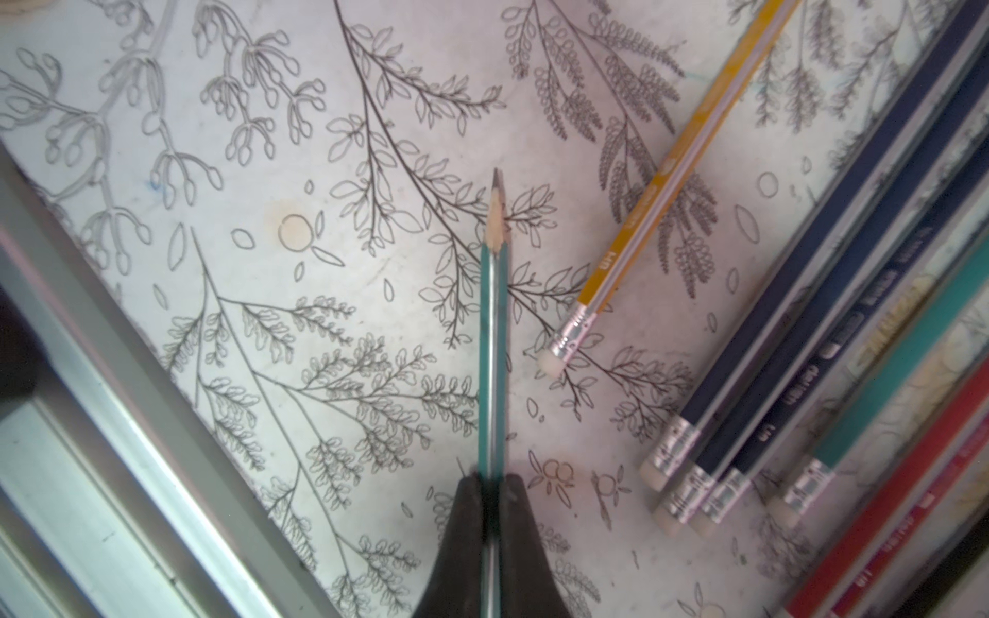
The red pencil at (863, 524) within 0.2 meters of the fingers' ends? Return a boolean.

true

